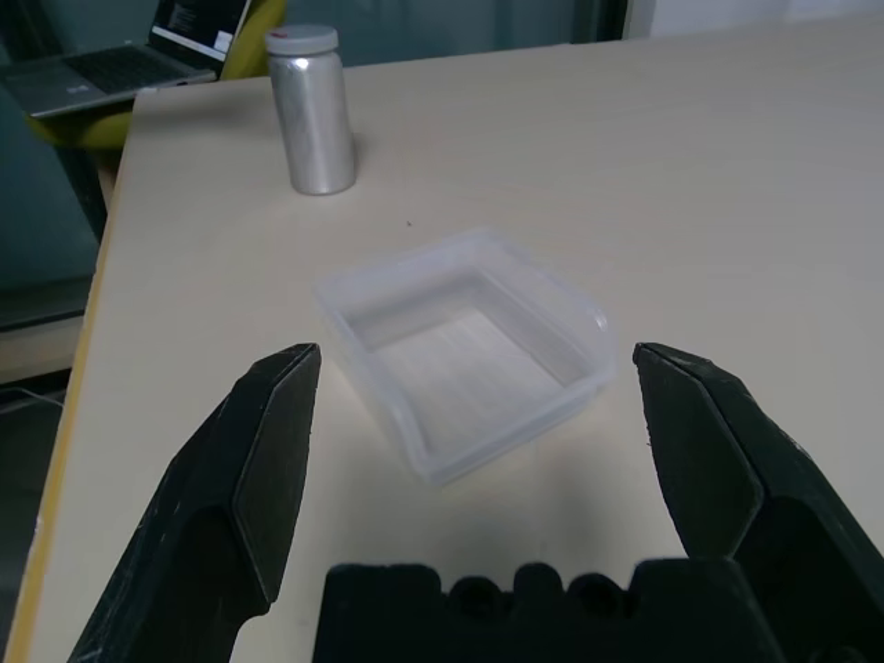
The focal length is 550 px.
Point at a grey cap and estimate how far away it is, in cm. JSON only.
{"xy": [299, 35], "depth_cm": 34.1}
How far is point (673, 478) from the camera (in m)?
0.105
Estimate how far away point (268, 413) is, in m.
0.089
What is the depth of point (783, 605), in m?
0.076
